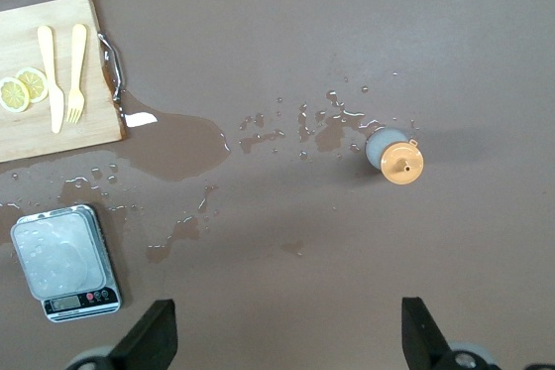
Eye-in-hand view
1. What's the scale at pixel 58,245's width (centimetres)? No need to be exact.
About 15 centimetres.
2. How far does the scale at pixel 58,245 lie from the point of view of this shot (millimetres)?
658 millimetres.
